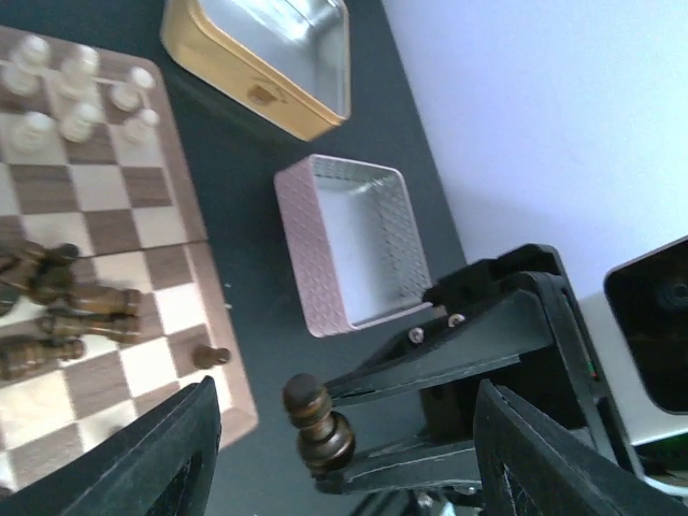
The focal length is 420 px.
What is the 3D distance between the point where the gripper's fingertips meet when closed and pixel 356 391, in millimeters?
18

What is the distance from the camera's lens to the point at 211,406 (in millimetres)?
90

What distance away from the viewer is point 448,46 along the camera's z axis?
2.441 feet

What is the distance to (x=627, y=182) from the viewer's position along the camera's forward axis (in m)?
0.628

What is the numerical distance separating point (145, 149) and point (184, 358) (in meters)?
0.147

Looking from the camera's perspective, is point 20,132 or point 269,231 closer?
point 20,132

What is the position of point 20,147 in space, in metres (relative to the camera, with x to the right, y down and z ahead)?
(-0.181, -0.063, 0.232)

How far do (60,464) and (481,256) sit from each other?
698 millimetres

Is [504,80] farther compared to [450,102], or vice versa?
[450,102]

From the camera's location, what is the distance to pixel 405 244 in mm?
533

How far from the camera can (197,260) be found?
305mm

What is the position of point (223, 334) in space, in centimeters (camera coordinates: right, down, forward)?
(-9.0, 5.4, 30.8)

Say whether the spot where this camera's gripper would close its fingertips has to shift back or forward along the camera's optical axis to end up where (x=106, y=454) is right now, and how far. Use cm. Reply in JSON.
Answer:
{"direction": "back", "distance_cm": 3.5}

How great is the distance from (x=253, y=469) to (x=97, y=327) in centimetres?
17.0

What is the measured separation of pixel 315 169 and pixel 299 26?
21.1cm

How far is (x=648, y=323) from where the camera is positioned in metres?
0.127

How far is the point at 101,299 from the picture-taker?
0.235m

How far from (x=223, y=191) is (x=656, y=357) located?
1.077 feet

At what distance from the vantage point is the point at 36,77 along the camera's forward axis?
0.247 m

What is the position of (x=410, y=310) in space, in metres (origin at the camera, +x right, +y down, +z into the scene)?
(0.075, 0.057, 0.492)

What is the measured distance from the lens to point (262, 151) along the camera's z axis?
420 mm

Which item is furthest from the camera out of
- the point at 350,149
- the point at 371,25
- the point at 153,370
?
the point at 371,25

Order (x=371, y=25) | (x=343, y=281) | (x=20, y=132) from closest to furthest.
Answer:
(x=20, y=132) → (x=343, y=281) → (x=371, y=25)

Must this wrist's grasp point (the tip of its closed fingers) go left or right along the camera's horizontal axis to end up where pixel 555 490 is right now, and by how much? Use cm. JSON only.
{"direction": "right", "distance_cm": 2.9}

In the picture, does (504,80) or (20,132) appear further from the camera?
(504,80)

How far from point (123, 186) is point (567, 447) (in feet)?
0.947

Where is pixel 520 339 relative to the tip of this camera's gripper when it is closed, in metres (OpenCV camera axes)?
(0.054, -0.009, 0.036)
